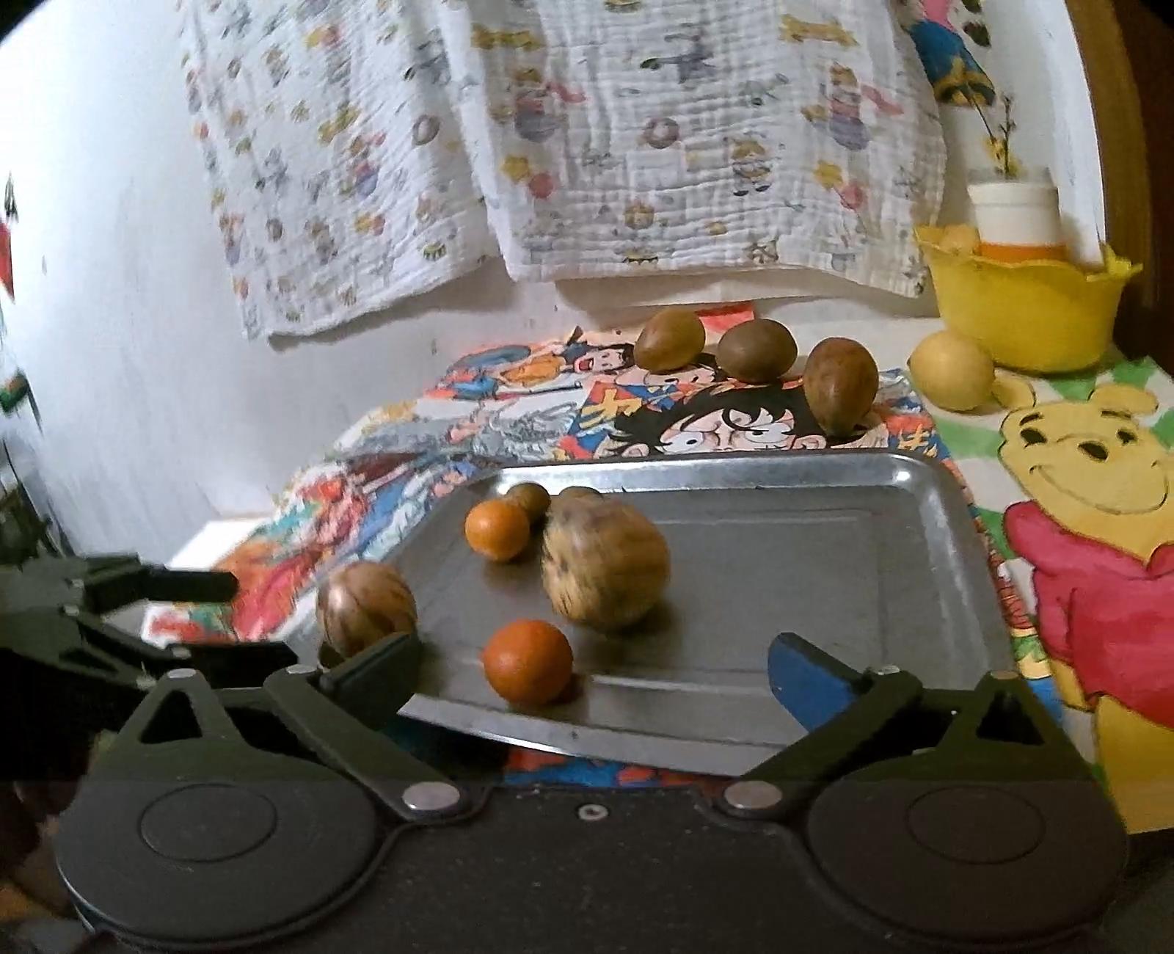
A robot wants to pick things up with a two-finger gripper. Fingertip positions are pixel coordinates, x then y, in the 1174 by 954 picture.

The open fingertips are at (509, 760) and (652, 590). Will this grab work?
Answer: No

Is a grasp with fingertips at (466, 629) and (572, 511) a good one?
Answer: No

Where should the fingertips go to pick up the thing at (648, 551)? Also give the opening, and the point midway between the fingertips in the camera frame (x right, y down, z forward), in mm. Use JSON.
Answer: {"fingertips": [[523, 569], [702, 583]], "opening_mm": 81, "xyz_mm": [5, 29, 223]}

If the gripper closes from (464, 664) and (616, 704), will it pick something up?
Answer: Yes

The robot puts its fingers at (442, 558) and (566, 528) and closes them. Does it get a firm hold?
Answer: Yes

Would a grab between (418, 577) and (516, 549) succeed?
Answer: No

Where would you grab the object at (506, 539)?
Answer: [[454, 558], [553, 530]]

